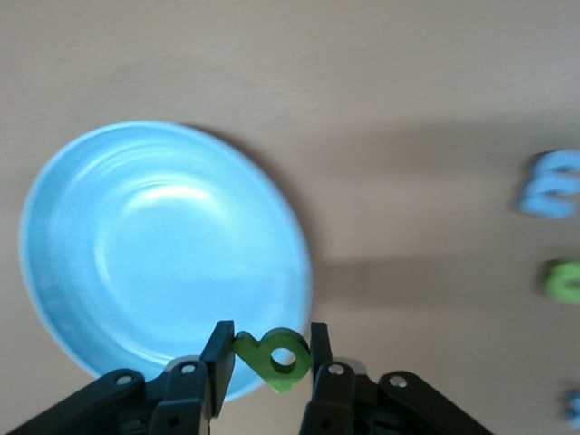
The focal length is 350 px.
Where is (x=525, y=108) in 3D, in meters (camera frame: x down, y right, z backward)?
(-0.064, 0.131, -0.197)

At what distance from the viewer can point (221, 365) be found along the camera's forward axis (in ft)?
0.442

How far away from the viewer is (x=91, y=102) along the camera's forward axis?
233mm

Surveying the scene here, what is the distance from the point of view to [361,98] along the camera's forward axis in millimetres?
208

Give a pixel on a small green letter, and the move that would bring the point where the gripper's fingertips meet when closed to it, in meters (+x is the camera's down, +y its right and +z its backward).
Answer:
[275, 360], offset (0.002, 0.002, 0.001)

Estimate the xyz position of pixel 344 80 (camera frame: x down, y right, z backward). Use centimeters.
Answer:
(-8.3, 3.1, -20.7)

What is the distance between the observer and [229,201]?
0.747 ft

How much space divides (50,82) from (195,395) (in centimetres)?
23.8

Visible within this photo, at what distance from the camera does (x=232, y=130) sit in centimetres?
22.3

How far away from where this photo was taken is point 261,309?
24.0cm

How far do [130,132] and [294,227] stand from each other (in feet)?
0.377

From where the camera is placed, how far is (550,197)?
20.4cm

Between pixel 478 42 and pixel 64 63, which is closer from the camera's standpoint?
pixel 478 42

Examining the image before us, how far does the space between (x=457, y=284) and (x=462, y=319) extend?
26 mm

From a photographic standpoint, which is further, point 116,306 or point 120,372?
point 116,306

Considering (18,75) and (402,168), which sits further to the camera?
(18,75)

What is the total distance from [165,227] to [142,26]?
0.127 m

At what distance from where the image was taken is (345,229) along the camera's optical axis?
22.8cm
